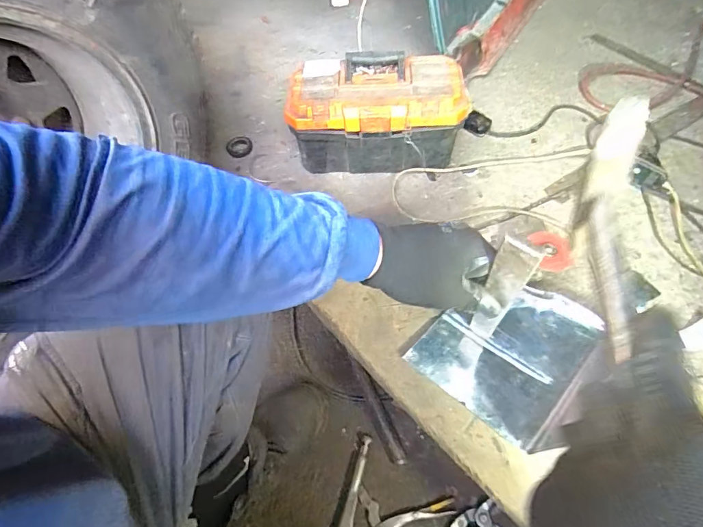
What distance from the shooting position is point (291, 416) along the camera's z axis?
0.686m

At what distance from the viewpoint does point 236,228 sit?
0.325 meters

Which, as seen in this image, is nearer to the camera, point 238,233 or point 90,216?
point 90,216

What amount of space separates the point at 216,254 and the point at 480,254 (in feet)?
0.767

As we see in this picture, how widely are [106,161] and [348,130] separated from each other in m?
0.682

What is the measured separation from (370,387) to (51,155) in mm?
592

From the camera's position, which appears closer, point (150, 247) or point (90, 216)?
point (90, 216)

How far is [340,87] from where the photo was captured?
917mm

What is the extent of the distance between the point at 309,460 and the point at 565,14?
1.580 metres

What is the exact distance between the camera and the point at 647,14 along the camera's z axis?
1400 mm

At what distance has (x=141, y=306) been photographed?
33.5cm

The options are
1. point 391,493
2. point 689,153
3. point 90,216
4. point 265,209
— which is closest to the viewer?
point 90,216

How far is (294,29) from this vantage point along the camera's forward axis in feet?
5.021

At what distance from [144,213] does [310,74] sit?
77.9cm

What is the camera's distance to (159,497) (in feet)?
1.184

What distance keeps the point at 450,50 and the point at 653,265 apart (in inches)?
27.63

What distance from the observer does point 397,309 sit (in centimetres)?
51.9

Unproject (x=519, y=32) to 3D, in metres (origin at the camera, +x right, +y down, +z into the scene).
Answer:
(0.533, -0.734, 1.338)

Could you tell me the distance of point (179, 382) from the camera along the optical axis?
15.30 inches

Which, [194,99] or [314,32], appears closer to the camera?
[194,99]

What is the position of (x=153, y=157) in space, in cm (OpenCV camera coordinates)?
(-14.6, -7.8, 30.3)

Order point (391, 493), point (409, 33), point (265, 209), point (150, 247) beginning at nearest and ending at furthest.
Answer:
point (150, 247), point (265, 209), point (391, 493), point (409, 33)

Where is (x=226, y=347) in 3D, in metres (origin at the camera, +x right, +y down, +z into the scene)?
(-0.127, 0.085, 0.422)
